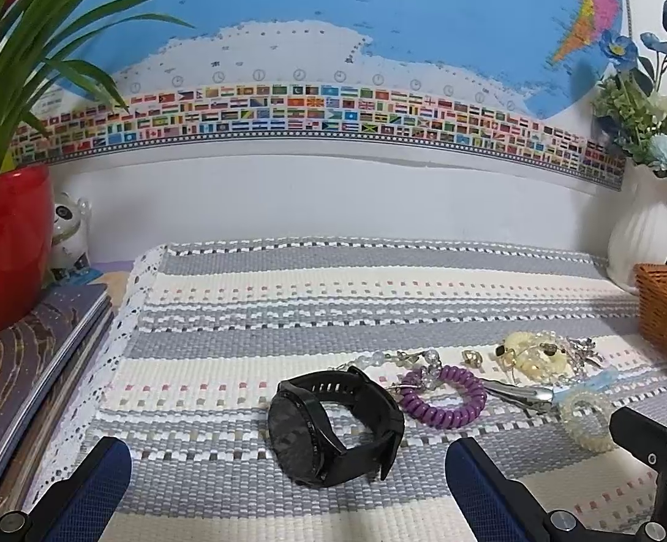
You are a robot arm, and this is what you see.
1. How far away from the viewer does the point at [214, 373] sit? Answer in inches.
Somewhere near 9.1 in.
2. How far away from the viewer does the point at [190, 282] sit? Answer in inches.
Somewhere near 13.0 in.
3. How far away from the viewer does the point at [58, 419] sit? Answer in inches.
Somewhere near 6.8 in.
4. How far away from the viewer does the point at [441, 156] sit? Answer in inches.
Somewhere near 16.0 in.
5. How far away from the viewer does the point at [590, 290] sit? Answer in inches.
Somewhere near 15.5 in.
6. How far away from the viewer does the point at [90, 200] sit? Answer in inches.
Somewhere near 14.3 in.
